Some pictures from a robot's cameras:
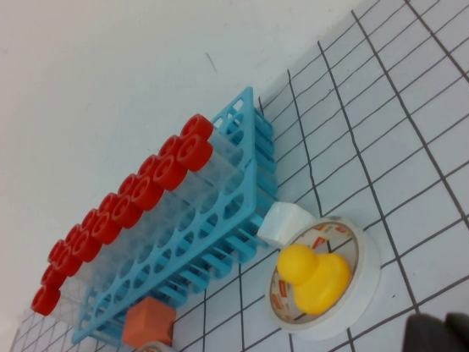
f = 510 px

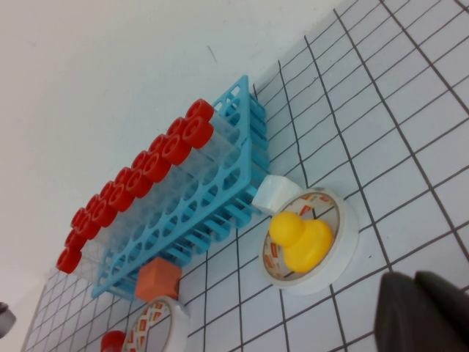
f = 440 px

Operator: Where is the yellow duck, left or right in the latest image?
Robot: right
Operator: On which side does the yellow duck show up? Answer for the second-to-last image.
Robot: right
